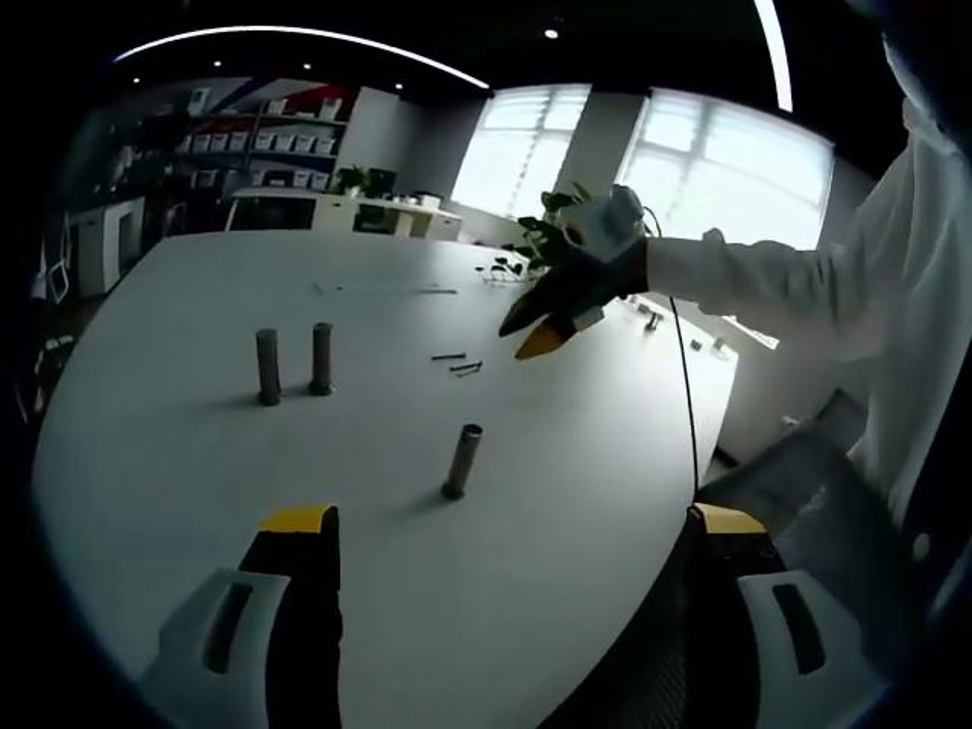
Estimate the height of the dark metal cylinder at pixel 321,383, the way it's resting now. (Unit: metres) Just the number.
0.07
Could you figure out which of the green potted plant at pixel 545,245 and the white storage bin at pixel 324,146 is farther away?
white storage bin
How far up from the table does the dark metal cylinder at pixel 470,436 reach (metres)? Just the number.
0.06
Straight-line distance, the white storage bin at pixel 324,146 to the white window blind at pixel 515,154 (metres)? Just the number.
3.05
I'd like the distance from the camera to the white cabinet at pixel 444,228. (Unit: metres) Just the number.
3.10
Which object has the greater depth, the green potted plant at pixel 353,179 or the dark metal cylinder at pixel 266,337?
green potted plant
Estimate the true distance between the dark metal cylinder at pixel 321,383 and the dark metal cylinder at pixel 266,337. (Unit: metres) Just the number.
0.07
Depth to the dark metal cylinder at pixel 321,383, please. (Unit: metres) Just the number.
0.26
